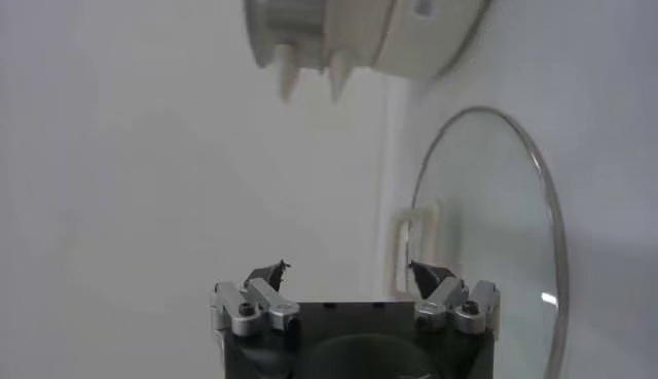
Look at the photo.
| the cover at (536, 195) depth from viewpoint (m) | 0.221 |
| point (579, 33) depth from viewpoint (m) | 0.193 |
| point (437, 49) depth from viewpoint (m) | 0.354 |
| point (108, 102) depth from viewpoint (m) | 0.631 |
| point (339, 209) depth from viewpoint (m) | 0.670 |
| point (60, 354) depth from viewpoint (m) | 0.585 |
